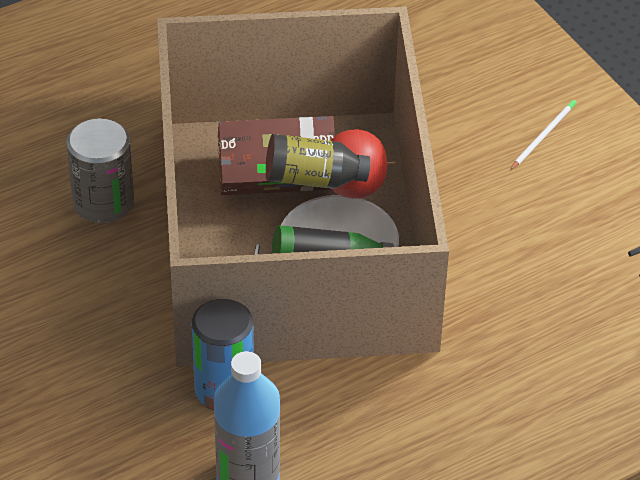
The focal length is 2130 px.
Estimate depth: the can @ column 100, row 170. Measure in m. About 2.47 m
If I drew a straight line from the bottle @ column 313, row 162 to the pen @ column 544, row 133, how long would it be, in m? About 0.39 m
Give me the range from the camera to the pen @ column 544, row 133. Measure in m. About 2.65 m
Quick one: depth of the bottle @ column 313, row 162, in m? About 2.39 m
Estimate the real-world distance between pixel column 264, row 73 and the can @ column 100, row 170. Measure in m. About 0.26 m
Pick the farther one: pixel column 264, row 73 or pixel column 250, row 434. Pixel column 264, row 73
